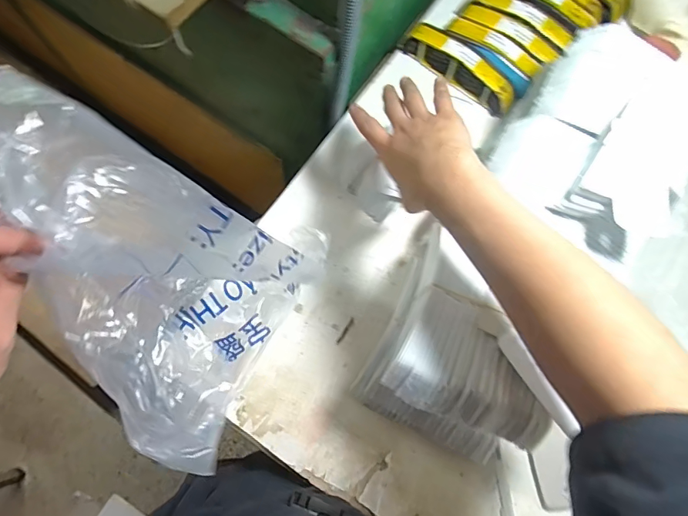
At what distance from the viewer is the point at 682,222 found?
18.35 inches

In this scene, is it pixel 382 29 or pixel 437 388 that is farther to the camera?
pixel 382 29

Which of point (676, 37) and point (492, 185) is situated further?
point (676, 37)

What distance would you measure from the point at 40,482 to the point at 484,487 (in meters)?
1.430

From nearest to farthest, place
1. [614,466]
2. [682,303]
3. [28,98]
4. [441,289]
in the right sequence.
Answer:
1. [614,466]
2. [28,98]
3. [441,289]
4. [682,303]

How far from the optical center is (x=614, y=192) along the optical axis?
0.420m

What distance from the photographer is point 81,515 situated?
1277 millimetres

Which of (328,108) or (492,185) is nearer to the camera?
(492,185)

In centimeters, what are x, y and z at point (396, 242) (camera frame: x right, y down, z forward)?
(6.9, -2.1, 56.1)

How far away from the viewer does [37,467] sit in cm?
131.5

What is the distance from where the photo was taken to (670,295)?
48.2cm

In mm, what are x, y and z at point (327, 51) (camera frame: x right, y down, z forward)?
(-19, -236, 488)

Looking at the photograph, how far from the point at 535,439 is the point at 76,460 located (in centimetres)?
145.1

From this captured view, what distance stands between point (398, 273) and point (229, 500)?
0.313 m

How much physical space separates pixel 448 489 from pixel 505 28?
59.8 centimetres

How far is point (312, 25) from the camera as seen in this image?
0.495 metres

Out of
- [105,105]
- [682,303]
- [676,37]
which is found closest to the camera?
[682,303]

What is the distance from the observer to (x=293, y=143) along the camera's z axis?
2.314ft

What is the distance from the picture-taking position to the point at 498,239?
0.963ft

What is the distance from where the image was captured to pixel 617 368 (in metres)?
0.226

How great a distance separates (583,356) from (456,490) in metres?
0.316

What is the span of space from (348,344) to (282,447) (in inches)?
5.50

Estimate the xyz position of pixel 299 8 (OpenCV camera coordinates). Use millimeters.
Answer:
(-52, -291, 499)
